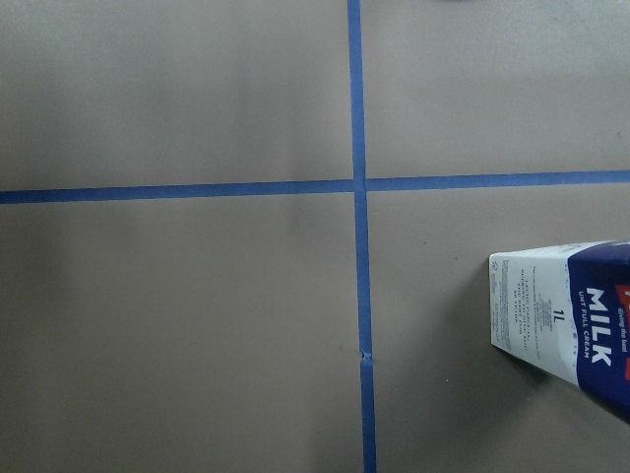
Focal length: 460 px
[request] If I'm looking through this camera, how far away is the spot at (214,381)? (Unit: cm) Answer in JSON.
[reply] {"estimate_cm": 35.3}
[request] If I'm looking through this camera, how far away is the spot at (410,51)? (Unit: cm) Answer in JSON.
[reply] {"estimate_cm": 35.5}
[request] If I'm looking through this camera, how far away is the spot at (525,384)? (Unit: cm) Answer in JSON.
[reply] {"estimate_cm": 35.4}
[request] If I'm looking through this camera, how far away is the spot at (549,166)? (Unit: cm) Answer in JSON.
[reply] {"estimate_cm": 35.5}
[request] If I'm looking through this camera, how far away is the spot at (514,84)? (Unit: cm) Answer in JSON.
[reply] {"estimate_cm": 35.5}
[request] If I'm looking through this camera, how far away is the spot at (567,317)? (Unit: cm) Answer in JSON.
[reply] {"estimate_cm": 24.9}
